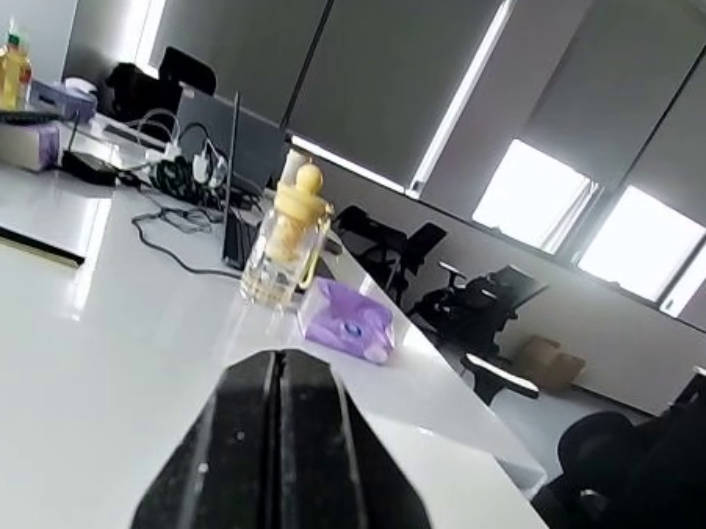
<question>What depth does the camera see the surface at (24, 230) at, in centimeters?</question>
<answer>51.1 centimeters</answer>
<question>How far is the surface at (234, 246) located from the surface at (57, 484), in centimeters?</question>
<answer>60.0 centimeters</answer>
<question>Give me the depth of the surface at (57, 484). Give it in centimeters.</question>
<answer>22.1 centimeters</answer>
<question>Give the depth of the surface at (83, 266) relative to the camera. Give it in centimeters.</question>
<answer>49.3 centimeters</answer>
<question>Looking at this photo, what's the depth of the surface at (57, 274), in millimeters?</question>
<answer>450 millimeters</answer>
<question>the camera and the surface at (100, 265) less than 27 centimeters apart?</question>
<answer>nope</answer>
